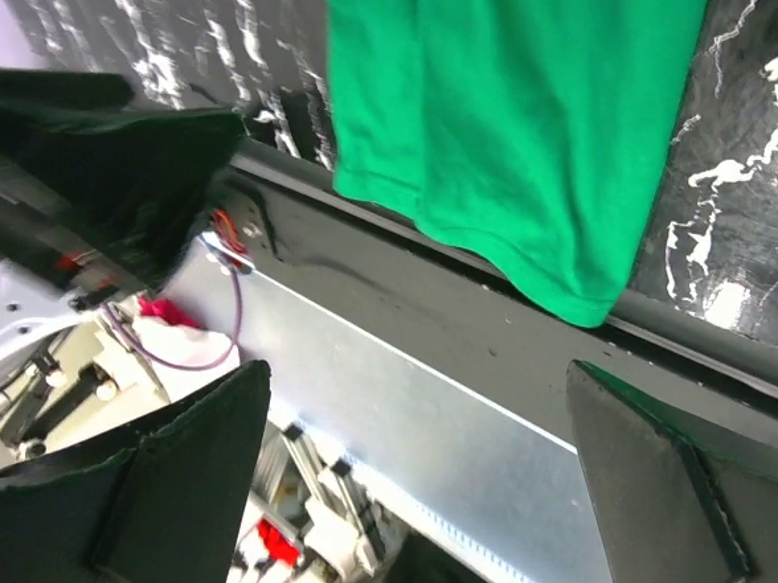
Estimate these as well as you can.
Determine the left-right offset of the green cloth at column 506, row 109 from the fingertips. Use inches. Right by 1.5 inches
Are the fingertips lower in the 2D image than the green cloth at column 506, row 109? Yes
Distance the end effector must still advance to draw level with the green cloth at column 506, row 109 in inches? 4.9 inches
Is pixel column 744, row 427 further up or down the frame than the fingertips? Down
